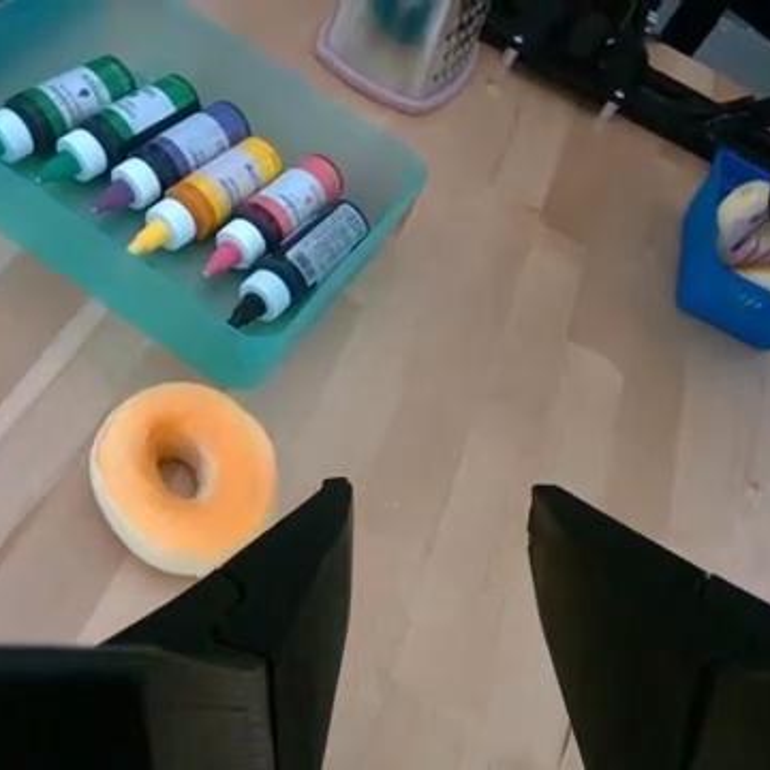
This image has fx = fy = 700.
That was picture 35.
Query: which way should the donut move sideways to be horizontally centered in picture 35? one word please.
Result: right
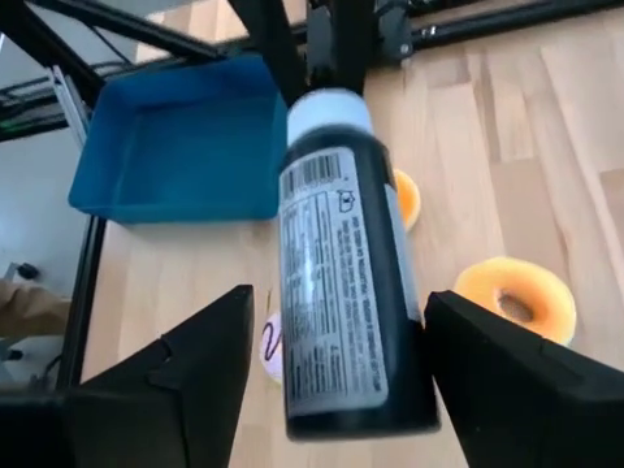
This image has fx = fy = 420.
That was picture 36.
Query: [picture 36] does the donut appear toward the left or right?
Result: right
